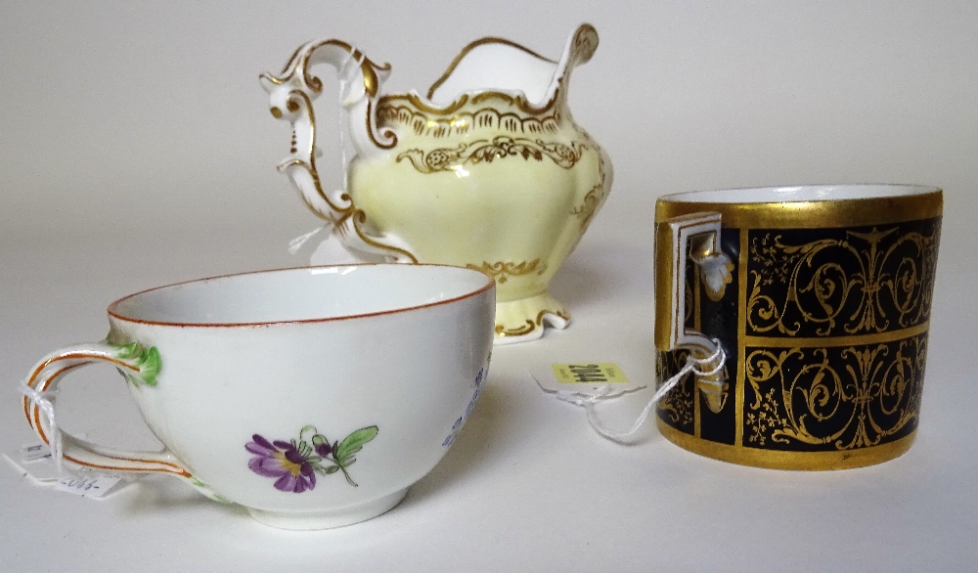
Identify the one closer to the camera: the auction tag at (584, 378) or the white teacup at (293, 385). the white teacup
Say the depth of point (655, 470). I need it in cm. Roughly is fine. 31 centimetres
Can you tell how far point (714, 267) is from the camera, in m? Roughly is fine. 0.30 metres
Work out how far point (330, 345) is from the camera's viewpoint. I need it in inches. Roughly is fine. 10 inches
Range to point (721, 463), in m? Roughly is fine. 0.31 metres
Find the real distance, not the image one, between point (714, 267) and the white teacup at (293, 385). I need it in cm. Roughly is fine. 10 centimetres
